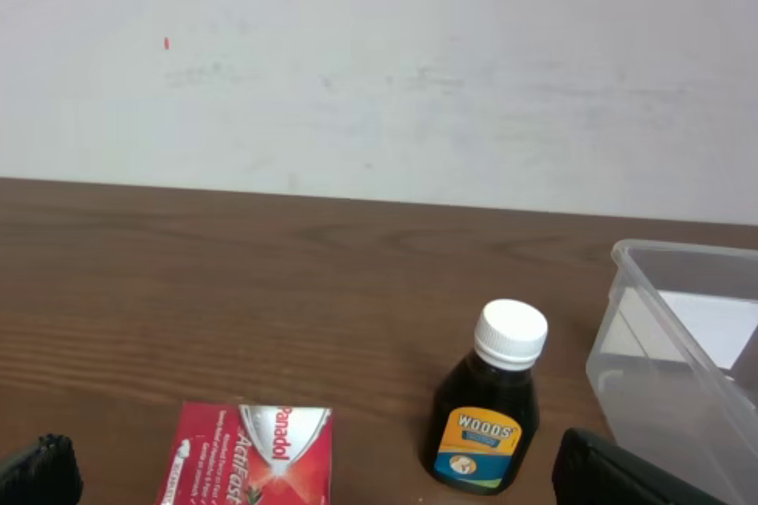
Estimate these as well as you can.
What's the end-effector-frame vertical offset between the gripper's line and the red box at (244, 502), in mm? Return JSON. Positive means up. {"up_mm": -127}
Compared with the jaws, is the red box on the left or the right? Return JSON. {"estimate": "left"}
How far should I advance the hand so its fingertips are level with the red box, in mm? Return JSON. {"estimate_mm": 97}
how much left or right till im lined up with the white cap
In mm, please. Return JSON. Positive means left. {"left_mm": -95}
